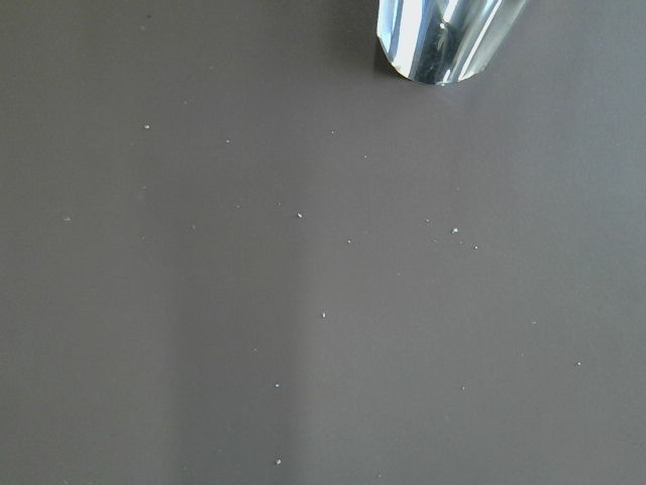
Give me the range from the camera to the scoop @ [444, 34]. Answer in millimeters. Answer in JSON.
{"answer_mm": 276}
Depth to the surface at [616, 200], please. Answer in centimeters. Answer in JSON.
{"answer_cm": 29.7}
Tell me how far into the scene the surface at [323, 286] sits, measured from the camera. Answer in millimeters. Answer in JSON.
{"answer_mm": 316}
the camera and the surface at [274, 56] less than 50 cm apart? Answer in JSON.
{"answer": true}
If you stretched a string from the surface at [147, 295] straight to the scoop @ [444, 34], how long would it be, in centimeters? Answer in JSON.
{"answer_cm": 25.6}
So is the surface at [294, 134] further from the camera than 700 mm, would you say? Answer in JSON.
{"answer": false}
